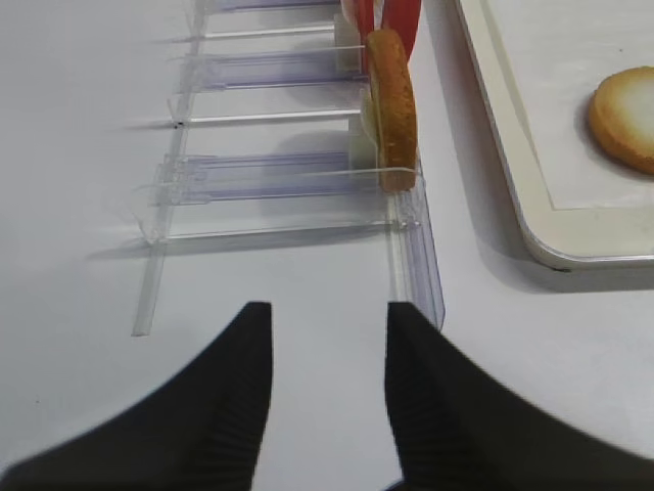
The camera is separated from the spot at pixel (136, 60) by 47.0 cm.
The distance between the lens and the spot at pixel (388, 91) is 28.3 cm.
For the spot at pixel (61, 39) versus the spot at pixel (222, 294), the deeper object is the spot at pixel (61, 39).
The actual distance between the spot at pixel (388, 91) and the spot at pixel (339, 302) is close to 13.8 cm.
Between the spot at pixel (166, 397) and the spot at pixel (102, 87), the one lying at greater depth is the spot at pixel (102, 87).
The range from the camera to the spot at pixel (339, 302) is 33.0 cm.
The Euclidean distance from the spot at pixel (136, 60) to the spot at pixel (166, 397) measures 45.9 cm.
